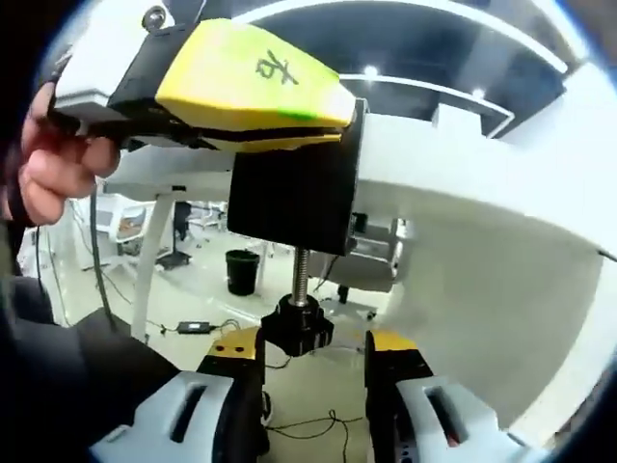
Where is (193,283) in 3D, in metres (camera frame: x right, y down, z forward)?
(-0.897, 0.369, 1.249)

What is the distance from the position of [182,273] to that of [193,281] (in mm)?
167

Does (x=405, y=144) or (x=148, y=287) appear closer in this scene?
(x=405, y=144)

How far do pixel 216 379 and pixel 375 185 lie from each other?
0.297 ft

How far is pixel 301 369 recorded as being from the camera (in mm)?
729

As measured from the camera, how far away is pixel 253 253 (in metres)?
1.41

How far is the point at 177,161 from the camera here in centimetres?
8.9

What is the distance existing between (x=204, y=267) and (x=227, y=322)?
31.98 inches

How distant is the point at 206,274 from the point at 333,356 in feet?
3.81

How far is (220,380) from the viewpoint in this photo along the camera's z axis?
5.3 cm

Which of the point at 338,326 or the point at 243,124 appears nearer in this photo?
the point at 243,124

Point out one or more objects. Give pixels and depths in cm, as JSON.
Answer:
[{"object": "threaded screw", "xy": [300, 275], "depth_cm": 9.5}, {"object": "black knob", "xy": [297, 328], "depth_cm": 9.2}, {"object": "black waste bin", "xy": [243, 272], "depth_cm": 126.4}, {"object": "black clamp fixture", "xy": [294, 198], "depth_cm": 6.6}]

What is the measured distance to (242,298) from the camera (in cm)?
123.5

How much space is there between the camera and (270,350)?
818 mm

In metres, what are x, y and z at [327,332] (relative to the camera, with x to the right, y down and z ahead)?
(0.005, 0.049, 0.091)

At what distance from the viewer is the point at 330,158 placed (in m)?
0.06

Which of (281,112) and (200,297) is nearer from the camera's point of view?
(281,112)

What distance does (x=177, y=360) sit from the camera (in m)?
0.56
